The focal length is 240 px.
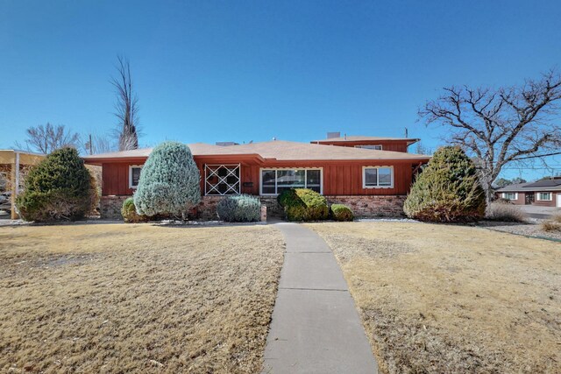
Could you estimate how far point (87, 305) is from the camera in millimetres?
2758

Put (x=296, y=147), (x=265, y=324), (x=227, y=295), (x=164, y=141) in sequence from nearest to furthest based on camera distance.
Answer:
1. (x=265, y=324)
2. (x=227, y=295)
3. (x=164, y=141)
4. (x=296, y=147)

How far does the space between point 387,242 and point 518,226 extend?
751cm

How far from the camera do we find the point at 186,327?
232cm

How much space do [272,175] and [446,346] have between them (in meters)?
11.2

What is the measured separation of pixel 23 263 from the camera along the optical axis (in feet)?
14.5

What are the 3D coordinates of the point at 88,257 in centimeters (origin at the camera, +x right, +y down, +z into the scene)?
(-374, 138, 472)

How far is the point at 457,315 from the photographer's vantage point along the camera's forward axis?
2607mm

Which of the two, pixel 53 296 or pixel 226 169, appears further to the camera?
pixel 226 169

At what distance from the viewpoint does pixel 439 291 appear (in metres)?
3.21

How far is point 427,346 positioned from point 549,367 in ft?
2.78

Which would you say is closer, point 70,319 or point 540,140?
point 70,319

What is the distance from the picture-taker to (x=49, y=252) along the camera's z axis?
16.9ft

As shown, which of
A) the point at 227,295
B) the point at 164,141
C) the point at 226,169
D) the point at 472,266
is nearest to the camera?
the point at 227,295

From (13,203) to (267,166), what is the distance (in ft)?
39.7

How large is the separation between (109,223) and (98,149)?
20.8 m

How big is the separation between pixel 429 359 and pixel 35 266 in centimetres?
590

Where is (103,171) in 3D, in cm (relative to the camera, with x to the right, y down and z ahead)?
(-929, -83, 1277)

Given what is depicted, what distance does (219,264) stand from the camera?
415 centimetres

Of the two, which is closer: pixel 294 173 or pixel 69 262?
pixel 69 262

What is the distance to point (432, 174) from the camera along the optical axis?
1021cm

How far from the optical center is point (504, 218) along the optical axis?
439 inches

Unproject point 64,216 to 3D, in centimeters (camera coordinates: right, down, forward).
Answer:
(-953, 131, 1071)
